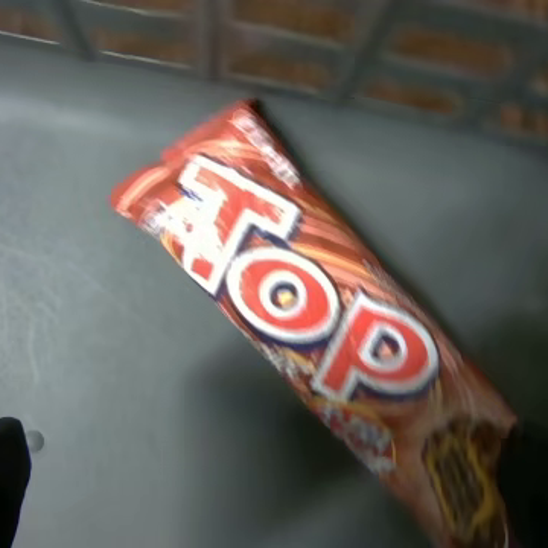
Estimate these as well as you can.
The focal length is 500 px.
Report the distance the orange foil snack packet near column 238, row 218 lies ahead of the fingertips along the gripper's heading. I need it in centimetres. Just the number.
5.9

